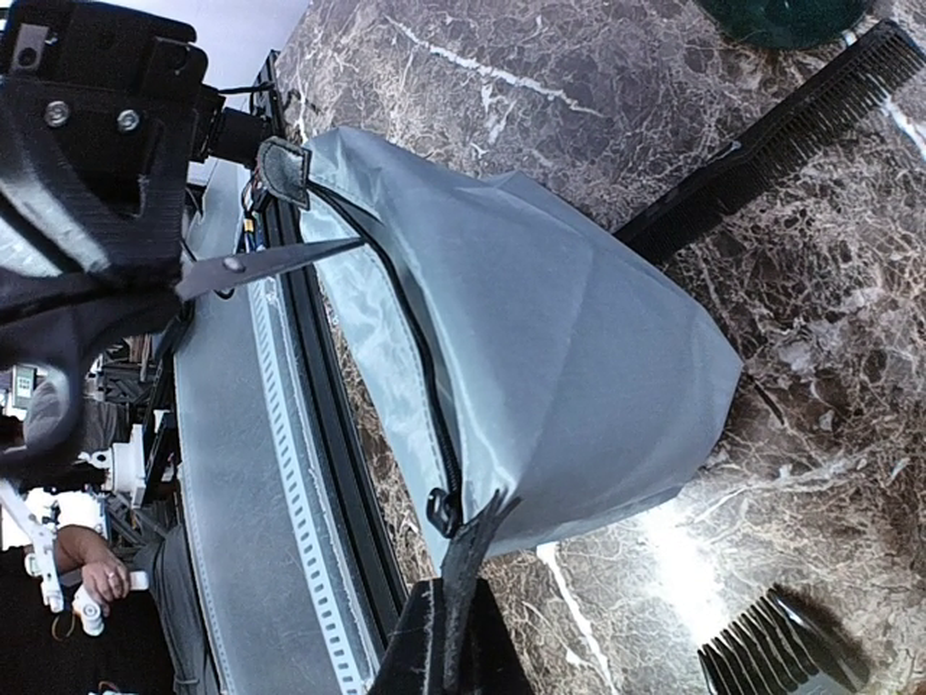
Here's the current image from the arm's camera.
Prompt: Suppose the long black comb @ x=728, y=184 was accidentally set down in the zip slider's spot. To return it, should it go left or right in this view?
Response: Right.

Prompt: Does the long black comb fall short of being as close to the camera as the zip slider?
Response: Yes.

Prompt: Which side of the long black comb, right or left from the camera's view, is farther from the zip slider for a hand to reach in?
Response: Right.

